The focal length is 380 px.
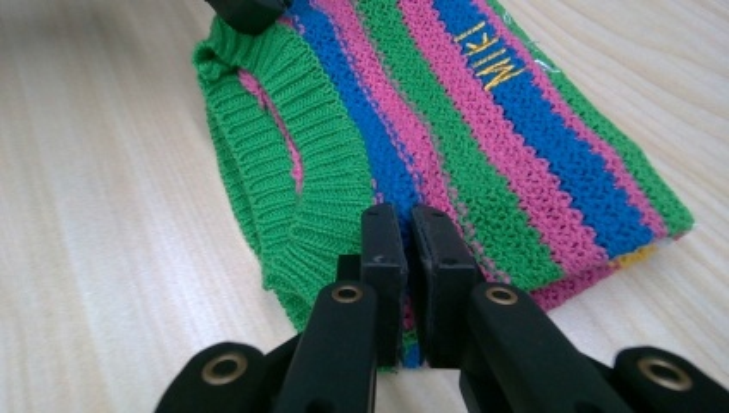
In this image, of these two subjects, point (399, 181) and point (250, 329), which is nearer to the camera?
point (399, 181)

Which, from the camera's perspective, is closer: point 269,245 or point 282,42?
point 269,245

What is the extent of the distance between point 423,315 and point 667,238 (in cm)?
6.9

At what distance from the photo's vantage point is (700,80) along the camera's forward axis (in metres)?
0.159

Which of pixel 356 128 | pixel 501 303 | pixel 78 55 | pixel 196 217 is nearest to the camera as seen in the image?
pixel 501 303

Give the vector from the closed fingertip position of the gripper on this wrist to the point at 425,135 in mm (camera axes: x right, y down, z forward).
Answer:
(10, -28, 3)

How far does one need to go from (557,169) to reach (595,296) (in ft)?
0.174

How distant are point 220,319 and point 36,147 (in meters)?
0.123

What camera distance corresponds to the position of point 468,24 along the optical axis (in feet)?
0.469

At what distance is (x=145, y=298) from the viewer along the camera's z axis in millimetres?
133

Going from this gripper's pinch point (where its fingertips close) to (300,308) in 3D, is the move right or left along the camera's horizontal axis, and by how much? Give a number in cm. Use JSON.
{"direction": "left", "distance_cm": 2.6}

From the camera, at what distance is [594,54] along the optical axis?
0.554 feet

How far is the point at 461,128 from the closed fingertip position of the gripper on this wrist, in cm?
3.8

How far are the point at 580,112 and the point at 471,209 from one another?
48 millimetres

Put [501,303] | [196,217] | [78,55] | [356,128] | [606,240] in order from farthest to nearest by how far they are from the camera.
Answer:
[78,55], [196,217], [356,128], [606,240], [501,303]

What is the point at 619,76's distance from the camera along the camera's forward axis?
16.2 cm

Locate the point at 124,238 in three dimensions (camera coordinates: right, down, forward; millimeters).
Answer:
(-93, 12, 144)

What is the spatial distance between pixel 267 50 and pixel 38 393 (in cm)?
13.9

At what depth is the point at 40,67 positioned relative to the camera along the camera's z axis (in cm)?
18.9

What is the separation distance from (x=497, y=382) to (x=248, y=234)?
0.292 ft

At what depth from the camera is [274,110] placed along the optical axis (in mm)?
134

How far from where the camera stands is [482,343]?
62 millimetres

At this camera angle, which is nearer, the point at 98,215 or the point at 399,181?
the point at 399,181

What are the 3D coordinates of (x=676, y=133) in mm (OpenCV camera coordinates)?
(125, -29, 149)

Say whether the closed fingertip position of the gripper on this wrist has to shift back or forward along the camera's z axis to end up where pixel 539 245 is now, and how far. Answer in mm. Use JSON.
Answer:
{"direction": "back", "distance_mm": 18}

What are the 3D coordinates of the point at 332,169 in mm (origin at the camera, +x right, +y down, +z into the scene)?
(-9, -11, 111)

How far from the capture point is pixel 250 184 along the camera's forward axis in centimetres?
12.0
